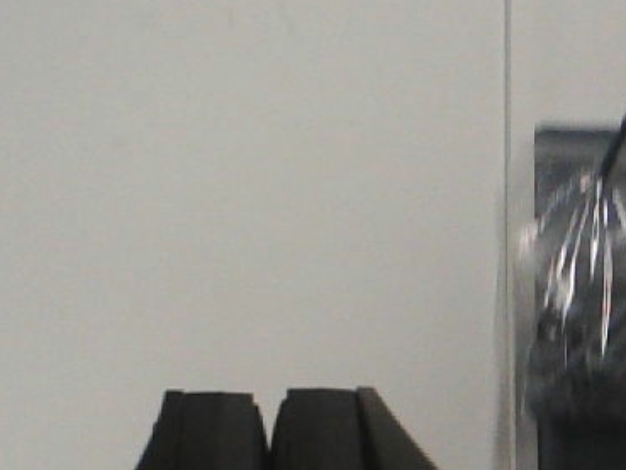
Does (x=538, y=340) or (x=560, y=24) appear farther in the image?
(x=560, y=24)

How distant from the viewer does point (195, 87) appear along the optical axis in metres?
0.851

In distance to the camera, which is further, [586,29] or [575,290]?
[586,29]

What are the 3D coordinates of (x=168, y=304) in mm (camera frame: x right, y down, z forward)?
(-145, 70, 831)

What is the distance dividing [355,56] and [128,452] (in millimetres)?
463

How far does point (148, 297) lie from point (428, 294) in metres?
0.284

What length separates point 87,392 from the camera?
0.813 m

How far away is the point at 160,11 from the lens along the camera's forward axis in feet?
2.797

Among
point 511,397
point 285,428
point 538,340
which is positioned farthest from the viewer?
point 511,397

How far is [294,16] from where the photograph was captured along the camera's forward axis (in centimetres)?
87.0

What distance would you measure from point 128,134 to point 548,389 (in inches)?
18.55

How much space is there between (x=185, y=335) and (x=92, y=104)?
0.252 meters

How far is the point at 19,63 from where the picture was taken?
832 millimetres

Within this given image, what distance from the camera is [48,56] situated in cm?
83.6

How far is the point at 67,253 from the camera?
2.699 ft

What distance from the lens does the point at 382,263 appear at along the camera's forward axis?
0.860 meters

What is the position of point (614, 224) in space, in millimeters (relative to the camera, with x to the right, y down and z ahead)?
(292, -10, 835)

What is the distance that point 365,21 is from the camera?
879 mm

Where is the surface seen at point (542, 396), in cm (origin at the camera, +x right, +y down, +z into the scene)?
(20.5, 14.6, 77.1)

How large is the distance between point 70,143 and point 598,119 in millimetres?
550

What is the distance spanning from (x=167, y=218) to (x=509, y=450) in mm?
416

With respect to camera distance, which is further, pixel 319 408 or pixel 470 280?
pixel 470 280

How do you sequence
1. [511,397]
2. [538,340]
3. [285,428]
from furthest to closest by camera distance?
[511,397] → [538,340] → [285,428]
